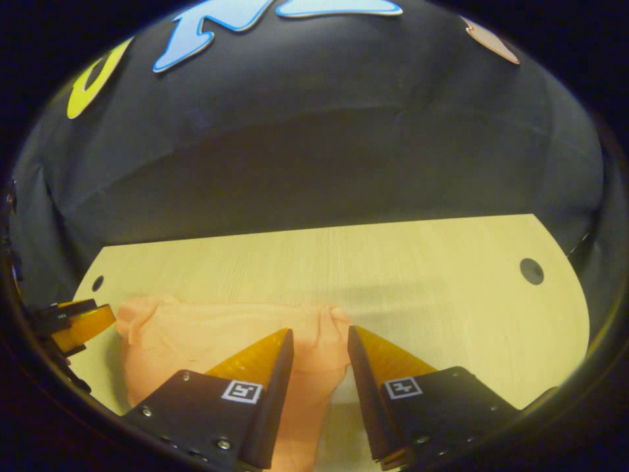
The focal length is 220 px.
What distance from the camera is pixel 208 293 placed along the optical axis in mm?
302

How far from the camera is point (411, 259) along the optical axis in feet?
0.961

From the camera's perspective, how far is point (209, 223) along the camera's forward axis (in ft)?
1.275

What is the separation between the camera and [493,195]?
0.911 ft

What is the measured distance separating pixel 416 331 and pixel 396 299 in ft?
0.184

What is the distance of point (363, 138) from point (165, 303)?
1.459 ft

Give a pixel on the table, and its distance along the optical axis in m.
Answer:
[434, 275], 0.261 m

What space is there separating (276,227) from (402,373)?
1.116 feet

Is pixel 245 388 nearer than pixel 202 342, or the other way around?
pixel 245 388

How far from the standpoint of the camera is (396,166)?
0.921ft

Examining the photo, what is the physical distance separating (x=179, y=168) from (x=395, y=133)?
35.9 centimetres

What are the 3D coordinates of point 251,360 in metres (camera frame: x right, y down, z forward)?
(-0.036, 0.079, 0.094)

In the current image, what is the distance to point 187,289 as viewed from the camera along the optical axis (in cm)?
31.3

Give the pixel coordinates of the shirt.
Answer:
[190, 337]

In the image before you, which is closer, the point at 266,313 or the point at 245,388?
the point at 245,388

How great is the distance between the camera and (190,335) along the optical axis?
22.9 cm

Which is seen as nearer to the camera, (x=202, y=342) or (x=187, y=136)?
(x=202, y=342)

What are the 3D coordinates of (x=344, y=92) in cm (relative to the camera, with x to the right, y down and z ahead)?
(3.8, -21.2, 21.0)

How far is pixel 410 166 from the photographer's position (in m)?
0.277
